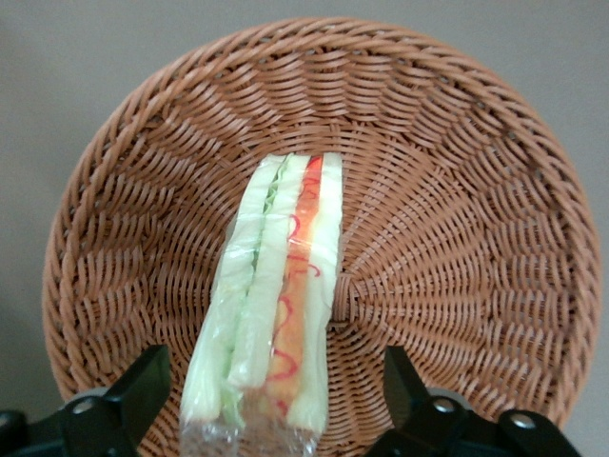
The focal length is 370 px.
> Give the depth of the round wicker basket at (457, 190) relative to the camera. Measure in cm. Use a full sentence.
Seen from the camera, the round wicker basket at (457, 190) lies at a depth of 23.0 centimeters.
> Estimate the distance that separates the sandwich at (281, 305) and the round wicker basket at (457, 190). Measure in cm. Use a full sentence.
The direct distance between the sandwich at (281, 305) and the round wicker basket at (457, 190) works out to 14.7 centimeters.
> Need to know if pixel (546, 103) is further from the camera than the sandwich at (281, 305). (yes/no)
Yes
> Is distance camera to pixel (156, 175) smaller than 34 centimeters? (yes/no)
Yes
> Given pixel (236, 247) and pixel (445, 113), return the one closer to the camera. Use a full sentence.
Between pixel (236, 247) and pixel (445, 113), the one closer to the camera is pixel (236, 247).
> Which sits further from the lens, pixel (127, 202) or pixel (376, 379)? Use a full sentence.
Looking at pixel (376, 379) and pixel (127, 202), the one further back is pixel (376, 379).
> Is pixel (278, 393) less than 30 centimeters away from where the picture was taken? (yes/no)
Yes
> Q: distance between pixel (445, 113) and pixel (376, 379)? Measure in cm. Use a full sentence.
Pixel (376, 379) lies at a distance from pixel (445, 113) of about 16.9 centimeters.
